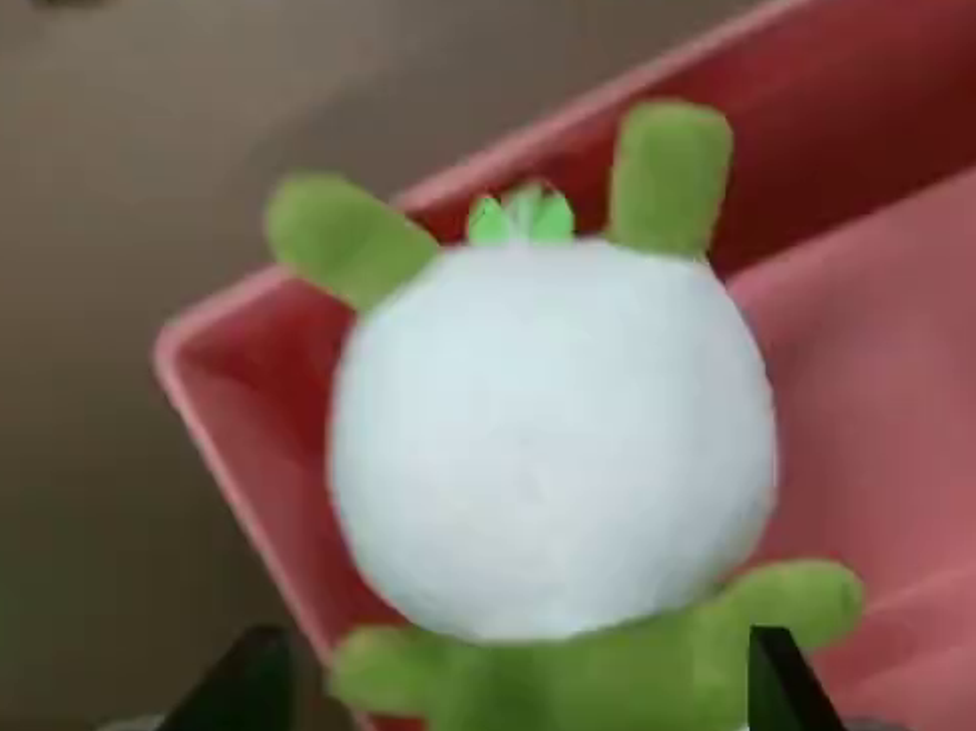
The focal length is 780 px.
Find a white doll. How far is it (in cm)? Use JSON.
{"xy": [554, 449], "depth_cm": 19.5}
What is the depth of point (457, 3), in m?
0.314
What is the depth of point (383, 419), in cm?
20.1
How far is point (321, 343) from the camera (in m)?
0.306
